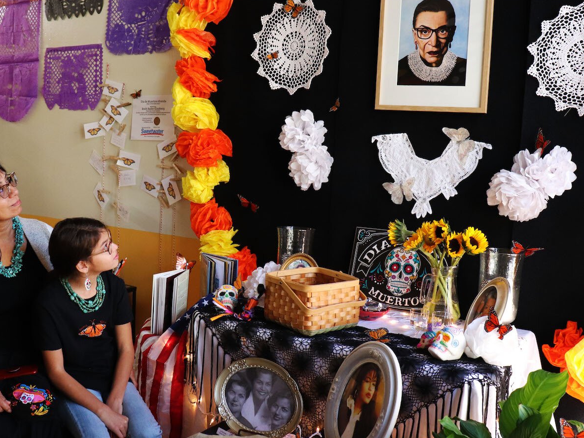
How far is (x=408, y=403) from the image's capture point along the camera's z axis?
1.76 metres

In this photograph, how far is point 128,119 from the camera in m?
3.37

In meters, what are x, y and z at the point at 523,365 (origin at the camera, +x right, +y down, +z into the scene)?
(0.79, 0.50, 2.00)

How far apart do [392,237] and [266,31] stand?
3.97 ft

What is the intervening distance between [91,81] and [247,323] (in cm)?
211

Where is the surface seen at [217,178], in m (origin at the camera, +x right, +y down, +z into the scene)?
(-0.36, -0.20, 2.80)

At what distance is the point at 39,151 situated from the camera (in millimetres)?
3846

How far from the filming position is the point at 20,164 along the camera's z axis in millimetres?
3964

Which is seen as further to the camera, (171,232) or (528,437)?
(171,232)

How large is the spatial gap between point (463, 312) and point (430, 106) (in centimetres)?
84

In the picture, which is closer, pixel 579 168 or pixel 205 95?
pixel 579 168

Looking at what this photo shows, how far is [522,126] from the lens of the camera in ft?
7.28

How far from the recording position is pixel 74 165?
366 cm

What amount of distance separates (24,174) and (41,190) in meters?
0.20

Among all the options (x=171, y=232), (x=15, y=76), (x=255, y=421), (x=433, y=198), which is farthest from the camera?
(x=15, y=76)

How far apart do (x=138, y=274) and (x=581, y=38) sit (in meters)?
2.56

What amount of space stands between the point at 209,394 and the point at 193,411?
0.12 metres

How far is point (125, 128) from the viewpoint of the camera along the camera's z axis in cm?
338

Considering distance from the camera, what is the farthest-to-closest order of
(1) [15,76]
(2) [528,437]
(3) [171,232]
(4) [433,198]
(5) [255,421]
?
(1) [15,76]
(3) [171,232]
(4) [433,198]
(5) [255,421]
(2) [528,437]

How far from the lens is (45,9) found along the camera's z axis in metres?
3.72

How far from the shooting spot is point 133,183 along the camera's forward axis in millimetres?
3373

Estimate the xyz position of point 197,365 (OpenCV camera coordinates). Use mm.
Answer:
(-362, 562, 2235)
